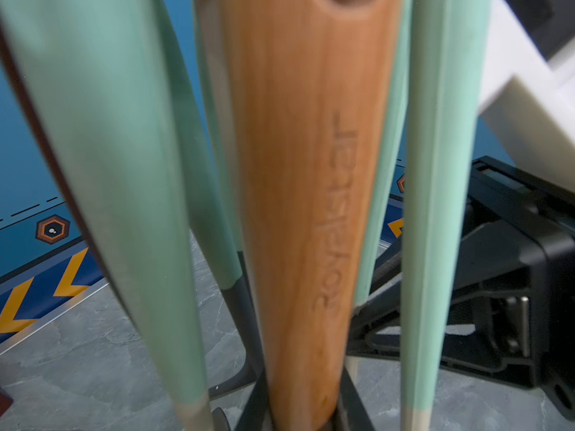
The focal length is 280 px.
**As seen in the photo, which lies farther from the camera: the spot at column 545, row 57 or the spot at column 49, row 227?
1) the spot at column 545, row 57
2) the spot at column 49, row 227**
2) the spot at column 49, row 227

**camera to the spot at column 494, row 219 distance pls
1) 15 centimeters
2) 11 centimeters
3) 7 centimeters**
2) 11 centimeters

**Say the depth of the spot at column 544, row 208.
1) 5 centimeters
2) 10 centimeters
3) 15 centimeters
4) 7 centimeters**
2) 10 centimeters

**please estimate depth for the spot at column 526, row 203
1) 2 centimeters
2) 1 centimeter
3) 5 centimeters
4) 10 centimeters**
4) 10 centimeters

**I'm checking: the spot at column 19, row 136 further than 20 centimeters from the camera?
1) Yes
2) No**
1) Yes

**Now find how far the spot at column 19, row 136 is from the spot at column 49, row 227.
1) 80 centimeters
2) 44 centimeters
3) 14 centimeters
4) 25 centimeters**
3) 14 centimeters

